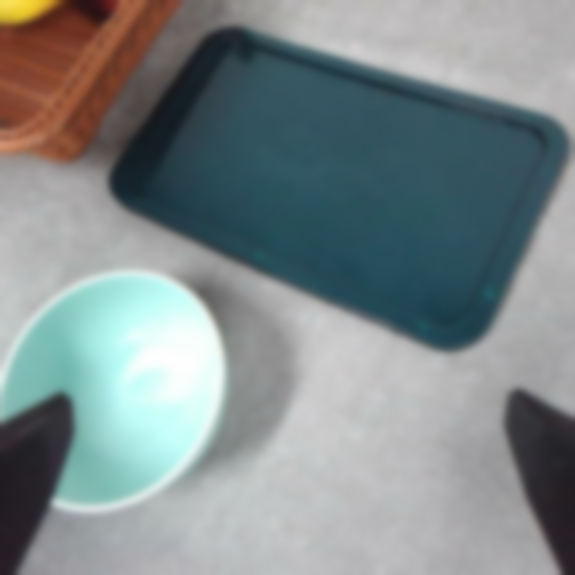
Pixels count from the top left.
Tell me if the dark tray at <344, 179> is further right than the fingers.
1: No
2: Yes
2

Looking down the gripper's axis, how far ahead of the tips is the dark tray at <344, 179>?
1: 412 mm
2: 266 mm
2

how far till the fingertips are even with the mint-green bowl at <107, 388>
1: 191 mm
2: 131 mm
1

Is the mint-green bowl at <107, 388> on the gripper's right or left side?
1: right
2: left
2

